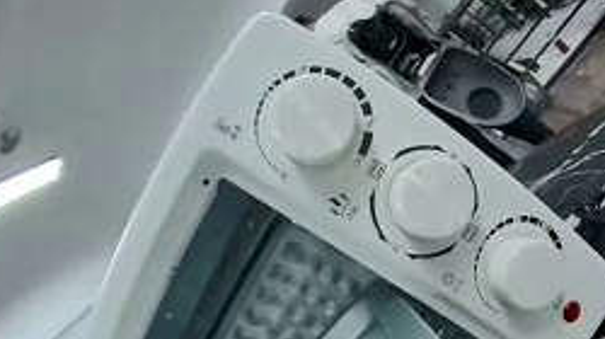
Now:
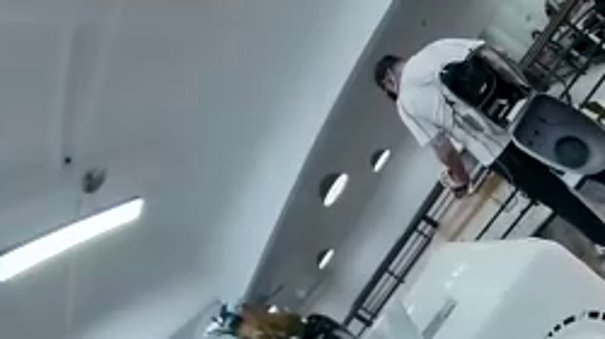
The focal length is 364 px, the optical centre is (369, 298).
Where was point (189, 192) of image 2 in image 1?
[112, 150]
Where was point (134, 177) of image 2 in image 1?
[51, 136]
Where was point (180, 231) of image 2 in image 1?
[103, 189]
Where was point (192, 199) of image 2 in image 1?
[115, 158]
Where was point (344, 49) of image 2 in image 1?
out of view
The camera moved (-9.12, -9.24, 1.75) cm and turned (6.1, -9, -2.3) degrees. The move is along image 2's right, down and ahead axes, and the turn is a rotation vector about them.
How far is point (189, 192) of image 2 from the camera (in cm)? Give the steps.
Same point in image 1: (112, 150)
Lens distortion: too large to triangulate
Estimated depth ≈ 360.3 cm
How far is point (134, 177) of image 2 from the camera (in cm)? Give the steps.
Same point in image 1: (51, 136)
Lens distortion: too large to triangulate
Estimated depth ≈ 318.4 cm
